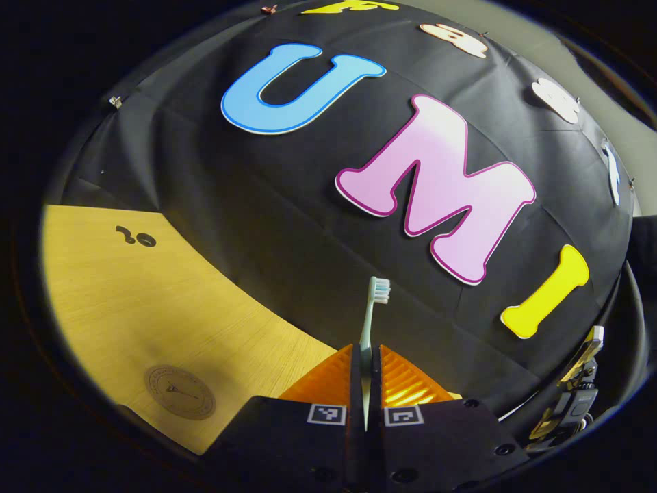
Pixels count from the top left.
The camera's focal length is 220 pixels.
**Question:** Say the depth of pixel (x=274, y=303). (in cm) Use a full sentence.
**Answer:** In this image, the depth of pixel (x=274, y=303) is roughly 49.7 cm.

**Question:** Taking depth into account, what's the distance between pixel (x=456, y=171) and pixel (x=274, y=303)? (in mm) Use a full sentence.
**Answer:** The 3D distance between pixel (x=456, y=171) and pixel (x=274, y=303) comes to 508 mm.

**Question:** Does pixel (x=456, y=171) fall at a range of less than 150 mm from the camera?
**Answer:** No

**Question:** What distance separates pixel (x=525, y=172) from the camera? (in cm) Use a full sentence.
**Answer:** Relative to the camera, pixel (x=525, y=172) sits at a depth of 30.6 cm.

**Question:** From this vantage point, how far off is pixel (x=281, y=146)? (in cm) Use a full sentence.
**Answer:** The camera is separated from pixel (x=281, y=146) by 37.7 cm.

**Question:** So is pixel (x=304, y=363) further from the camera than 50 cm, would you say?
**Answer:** No

